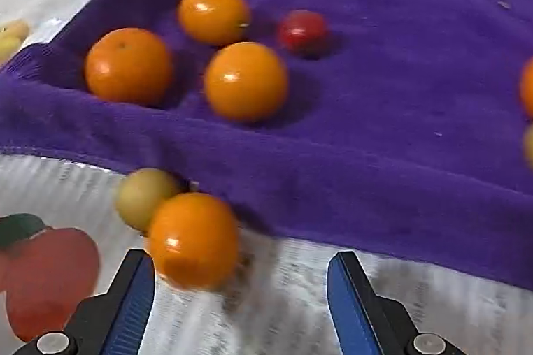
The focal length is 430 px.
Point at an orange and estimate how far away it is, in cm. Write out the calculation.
Location: (247, 80)
Edge pixels: (203, 82), (288, 82)
Size in the image = 288 - 203 = 85 px
Physical size ~ 3.5 cm
Depth = focal length * physical size / size in the image = 430 * 3.5 / 85 = 17.7 cm
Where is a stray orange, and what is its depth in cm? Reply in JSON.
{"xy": [194, 240], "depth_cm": 13.1}
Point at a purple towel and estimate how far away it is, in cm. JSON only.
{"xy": [408, 124], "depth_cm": 17.3}
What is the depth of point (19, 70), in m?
0.179
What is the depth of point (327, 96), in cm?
18.8
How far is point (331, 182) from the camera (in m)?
0.131
